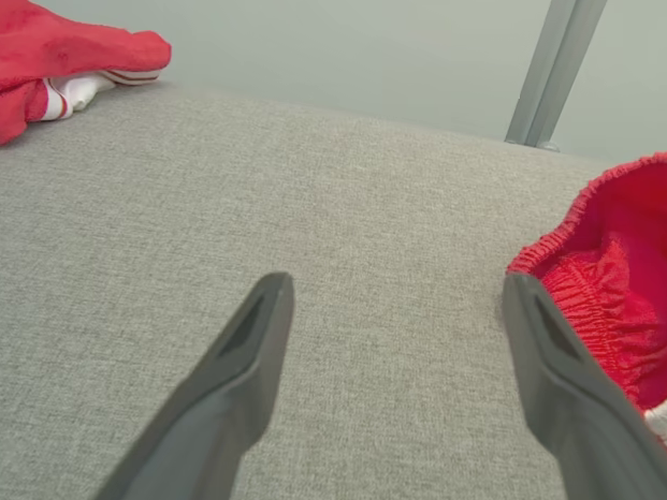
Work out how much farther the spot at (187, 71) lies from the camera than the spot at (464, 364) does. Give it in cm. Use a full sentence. Taking the spot at (464, 364) as the reference, the spot at (187, 71) is farther away by 52.9 centimeters.
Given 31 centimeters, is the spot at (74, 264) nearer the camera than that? yep
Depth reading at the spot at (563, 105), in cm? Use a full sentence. The estimated depth of the spot at (563, 105) from the camera is 73.4 centimeters.
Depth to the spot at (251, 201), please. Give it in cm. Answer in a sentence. The camera's distance to the spot at (251, 201) comes out to 29.4 centimeters.
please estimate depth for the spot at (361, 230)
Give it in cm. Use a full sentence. The camera is separated from the spot at (361, 230) by 28.3 centimeters.
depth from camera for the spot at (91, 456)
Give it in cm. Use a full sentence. Seen from the camera, the spot at (91, 456) lies at a depth of 17.5 centimeters.
